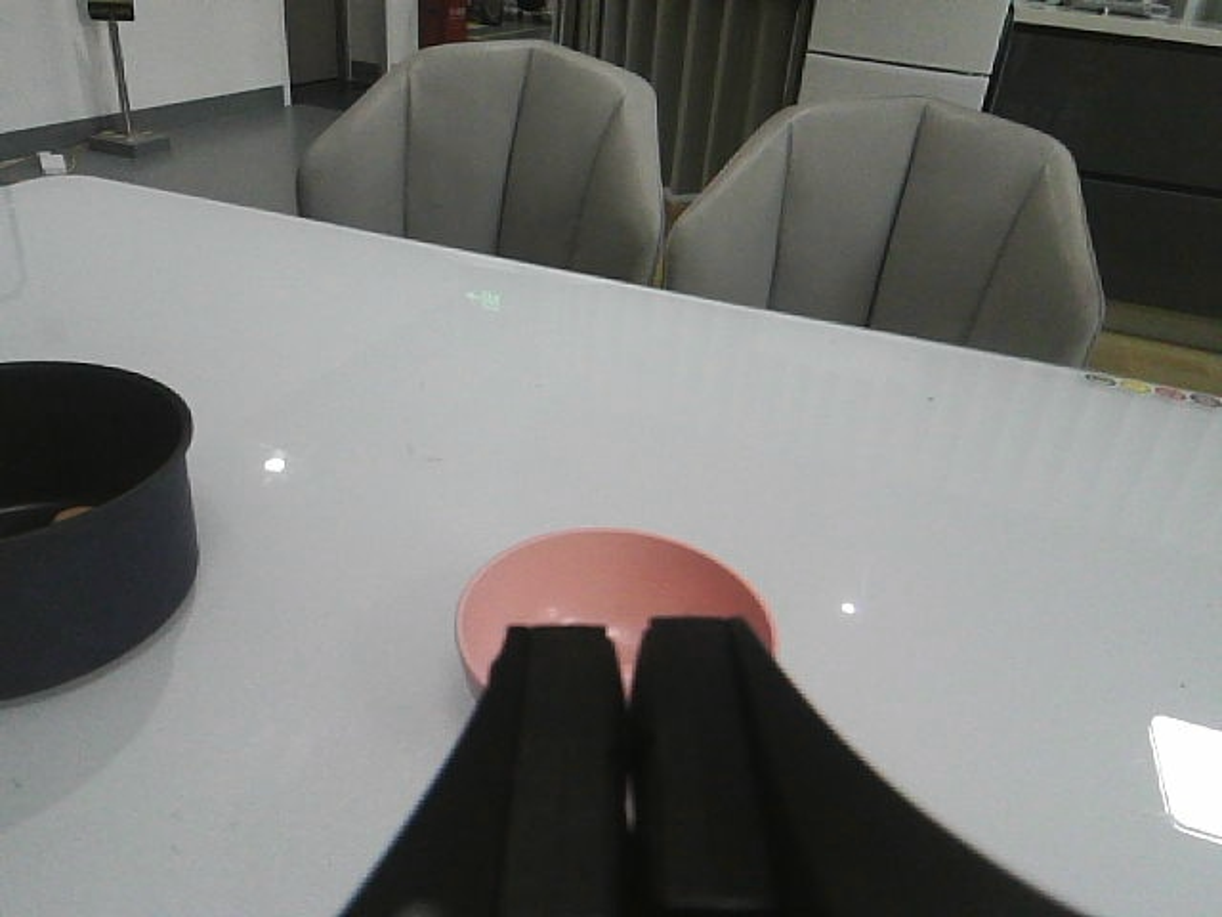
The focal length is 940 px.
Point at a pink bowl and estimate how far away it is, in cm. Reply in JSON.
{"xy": [613, 577], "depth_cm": 44.8}
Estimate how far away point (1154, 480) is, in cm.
66.5
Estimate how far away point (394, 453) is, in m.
0.613
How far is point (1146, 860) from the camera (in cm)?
38.1
